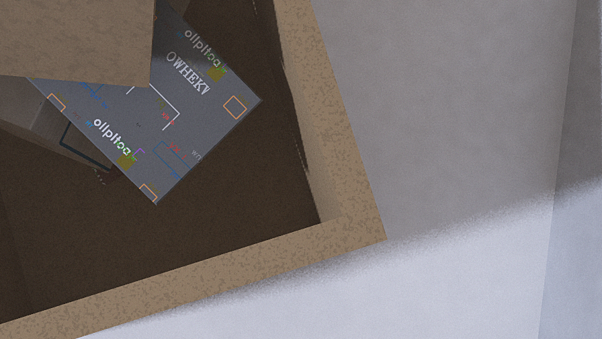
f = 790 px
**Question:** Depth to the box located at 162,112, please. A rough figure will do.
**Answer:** 352 millimeters

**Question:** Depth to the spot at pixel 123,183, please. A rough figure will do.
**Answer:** 467 millimeters

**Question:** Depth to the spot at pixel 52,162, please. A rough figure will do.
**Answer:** 468 millimeters

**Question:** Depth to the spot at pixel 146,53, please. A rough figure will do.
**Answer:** 297 millimeters

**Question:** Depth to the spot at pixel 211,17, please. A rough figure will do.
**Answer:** 479 millimeters

